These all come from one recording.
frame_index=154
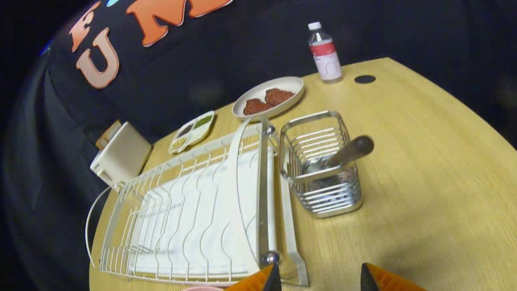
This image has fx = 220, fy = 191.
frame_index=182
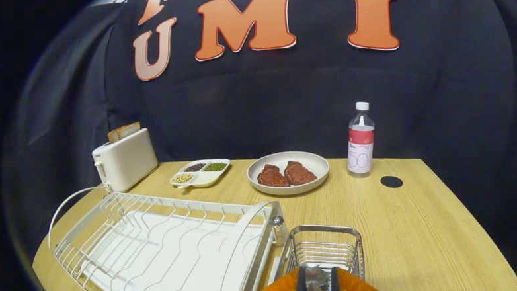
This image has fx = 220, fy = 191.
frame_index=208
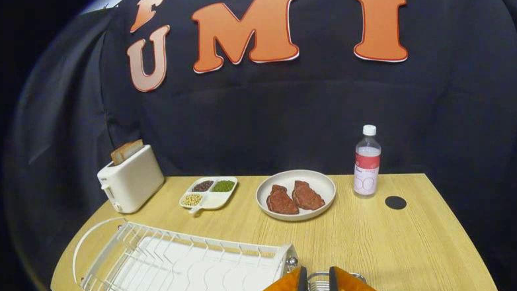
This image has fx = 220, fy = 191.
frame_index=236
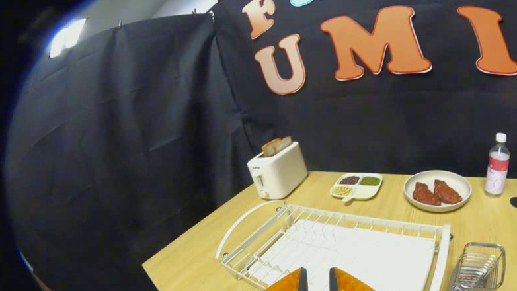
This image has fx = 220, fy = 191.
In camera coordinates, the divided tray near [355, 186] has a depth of 611 mm.
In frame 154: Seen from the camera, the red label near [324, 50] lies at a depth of 432 mm.
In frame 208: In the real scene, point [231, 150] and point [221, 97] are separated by 203 mm, point to point.
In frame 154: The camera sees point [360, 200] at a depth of 204 mm.
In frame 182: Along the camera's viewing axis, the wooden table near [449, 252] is 176 mm out.
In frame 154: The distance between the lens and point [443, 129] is 246 mm.
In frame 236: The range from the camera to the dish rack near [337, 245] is 391 mm.
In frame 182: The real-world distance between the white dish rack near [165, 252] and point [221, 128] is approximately 518 mm.
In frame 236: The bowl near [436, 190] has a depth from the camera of 423 mm.
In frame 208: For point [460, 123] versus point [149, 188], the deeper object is point [149, 188].
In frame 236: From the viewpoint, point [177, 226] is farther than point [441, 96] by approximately 575 mm.
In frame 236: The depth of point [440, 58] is 428 mm.
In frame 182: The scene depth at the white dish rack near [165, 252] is 287 mm.
